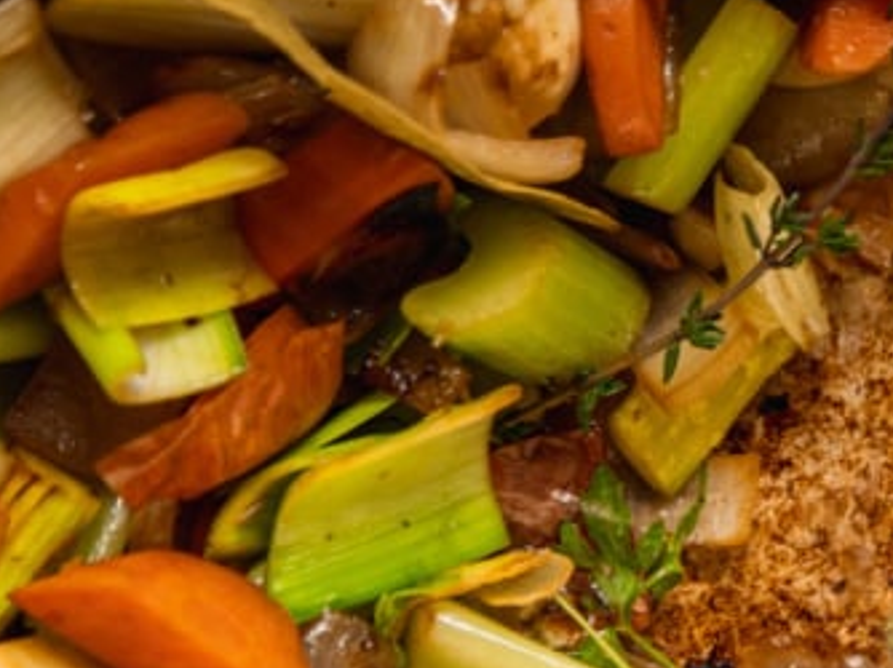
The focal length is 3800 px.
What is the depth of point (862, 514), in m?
0.515
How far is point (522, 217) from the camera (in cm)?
49.8
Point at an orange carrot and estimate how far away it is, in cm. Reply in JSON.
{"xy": [175, 623], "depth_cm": 47.6}
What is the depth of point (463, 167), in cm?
48.4
